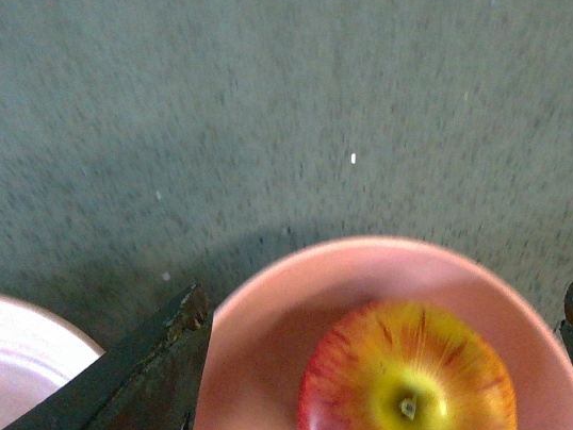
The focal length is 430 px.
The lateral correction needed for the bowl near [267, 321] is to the left.
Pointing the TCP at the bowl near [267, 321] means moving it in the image down.
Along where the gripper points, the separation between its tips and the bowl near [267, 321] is 3.4 cm.
